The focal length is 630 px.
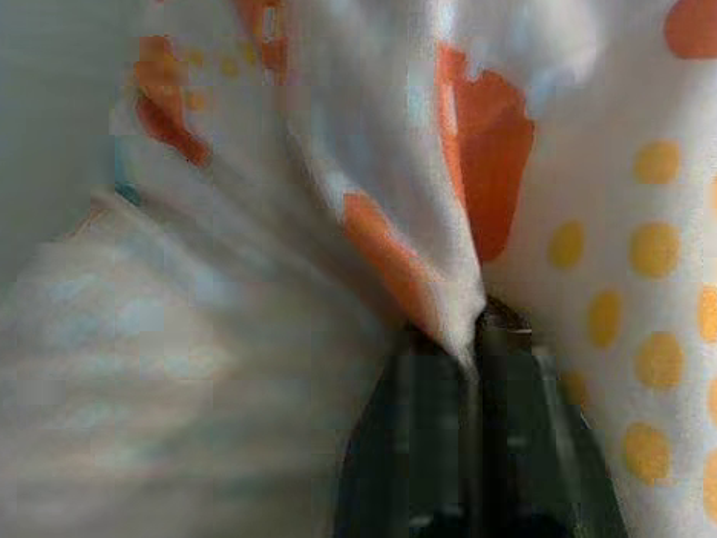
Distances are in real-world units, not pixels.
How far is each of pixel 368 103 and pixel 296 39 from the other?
0.021 metres

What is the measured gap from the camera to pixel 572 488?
2.54 inches

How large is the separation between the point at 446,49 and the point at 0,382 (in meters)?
0.079

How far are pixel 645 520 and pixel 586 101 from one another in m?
0.062

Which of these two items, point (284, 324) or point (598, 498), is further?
point (284, 324)

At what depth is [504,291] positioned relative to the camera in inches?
3.68

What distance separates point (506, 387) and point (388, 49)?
5.3 cm

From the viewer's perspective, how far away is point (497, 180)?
0.319ft

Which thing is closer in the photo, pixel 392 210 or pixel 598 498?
pixel 598 498

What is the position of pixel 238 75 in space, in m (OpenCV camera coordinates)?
(-0.021, -0.034, 0.110)

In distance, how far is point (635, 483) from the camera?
7.4 cm

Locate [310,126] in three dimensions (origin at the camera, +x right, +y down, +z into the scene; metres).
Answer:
(-0.007, -0.022, 0.097)

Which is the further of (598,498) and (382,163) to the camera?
(382,163)

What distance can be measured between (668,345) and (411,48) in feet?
0.183

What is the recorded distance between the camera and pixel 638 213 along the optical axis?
85 millimetres

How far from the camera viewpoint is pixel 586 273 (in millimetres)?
87

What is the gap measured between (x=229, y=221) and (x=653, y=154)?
6.6cm

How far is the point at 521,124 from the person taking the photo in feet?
0.321

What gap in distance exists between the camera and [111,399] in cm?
8.9

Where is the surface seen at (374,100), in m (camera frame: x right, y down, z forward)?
(0.002, -0.025, 0.092)

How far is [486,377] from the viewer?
7.9 cm
